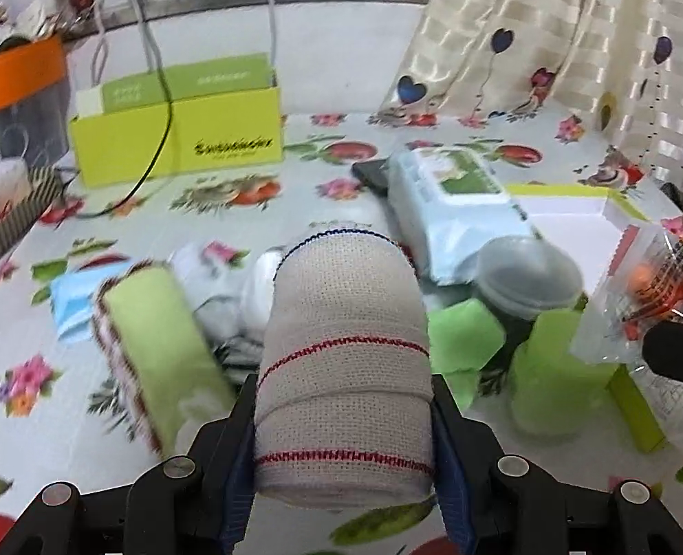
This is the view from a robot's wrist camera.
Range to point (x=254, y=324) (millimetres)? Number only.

226

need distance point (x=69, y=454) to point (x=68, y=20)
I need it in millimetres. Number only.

642

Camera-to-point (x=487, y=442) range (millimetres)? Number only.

86

